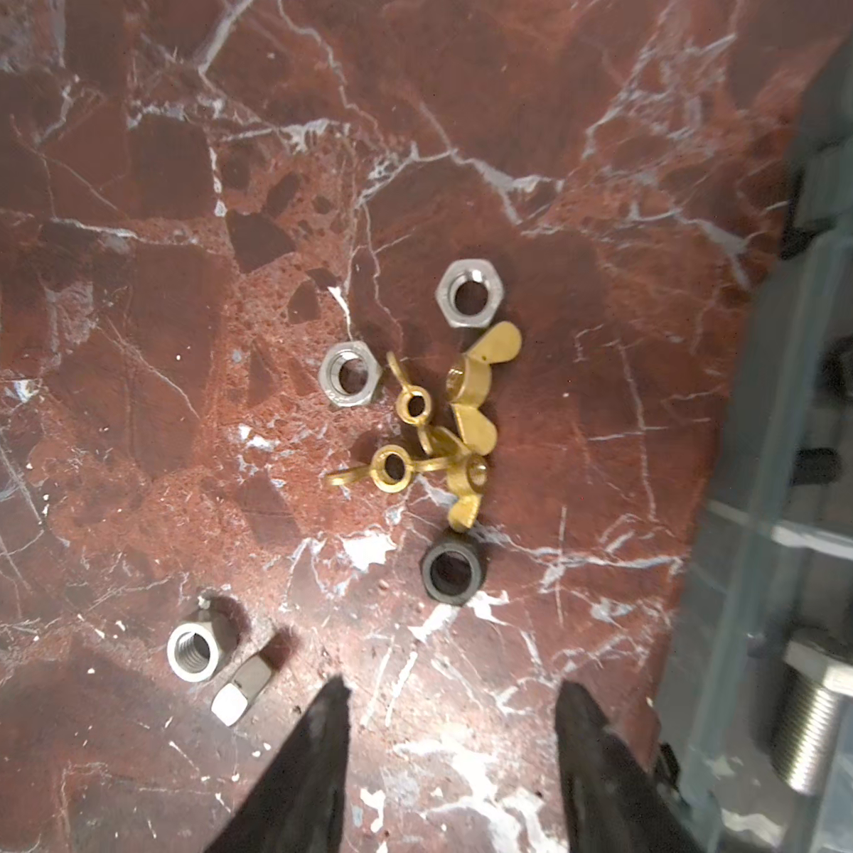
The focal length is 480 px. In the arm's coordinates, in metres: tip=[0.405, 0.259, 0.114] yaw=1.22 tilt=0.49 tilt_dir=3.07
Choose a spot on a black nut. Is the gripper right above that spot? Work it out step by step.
Black nut: pixel (452, 564)
Going straight down, the gripper lands at: (476, 573)
Offset right in the image ≈ -0.011 m
Offset up in the image ≈ 0.000 m
Image right, in the arm's axes = (cos(yaw), sin(yaw)) = (cos(1.22), sin(1.22)) = (0.344, 0.939)
Image up, in the arm's axes = (-sin(yaw), cos(yaw)) = (-0.939, 0.344)
Move = offset right * image right + offset up * image up = -0.011 * (0.344, 0.939) + 0.000 * (-0.939, 0.344) = (-0.004, -0.010) m
Goal = tip + move = (0.405, 0.259) + (-0.004, -0.010) = (0.401, 0.249) m
Length of the move = sqrt((-0.004)^2 + (-0.010)^2) = 0.011 m
Lined up (within 0.02 m)? 0.011 < 0.02, so yes
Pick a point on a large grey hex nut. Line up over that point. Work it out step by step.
Large grey hex nut: pixel (466, 271)
Going straight down, the gripper lands at: (476, 573)
Offset right in the image ≈ -0.004 m
Offset up in the image ≈ 0.106 m
Image right, in the arm's axes = (cos(yaw), sin(yaw)) = (cos(1.22), sin(1.22)) = (0.344, 0.939)
Image up, in the arm's axes = (-sin(yaw), cos(yaw)) = (-0.939, 0.344)
Move = offset right * image right + offset up * image up = -0.004 * (0.344, 0.939) + 0.106 * (-0.939, 0.344) = (-0.101, 0.033) m
Goal = tip + move = (0.405, 0.259) + (-0.101, 0.033) = (0.304, 0.292) m
Length of the move = sqrt((-0.101)^2 + 0.033^2) = 0.106 m
Lined up before the move (within 0.02 m)? 0.106 >= 0.02, so no
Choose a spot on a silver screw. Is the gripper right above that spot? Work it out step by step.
Silver screw: pixel (836, 670)
Going straight down, the gripper lands at: (476, 573)
Offset right in the image ≈ 0.118 m
Offset up in the image ≈ -0.023 m
Image right, in the arm's axes = (cos(yaw), sin(yaw)) = (cos(1.22), sin(1.22)) = (0.344, 0.939)
Image up, in the arm's axes = (-sin(yaw), cos(yaw)) = (-0.939, 0.344)
Move = offset right * image right + offset up * image up = 0.118 * (0.344, 0.939) + (-0.023) * (-0.939, 0.344) = (0.062, 0.103) m
Goal = tip + move = (0.405, 0.259) + (0.062, 0.103) = (0.467, 0.362) m
Length of the move = sqrt(0.062^2 + 0.103^2) = 0.120 m
Lined up (within 0.02 m)? 0.120 >= 0.02, so no
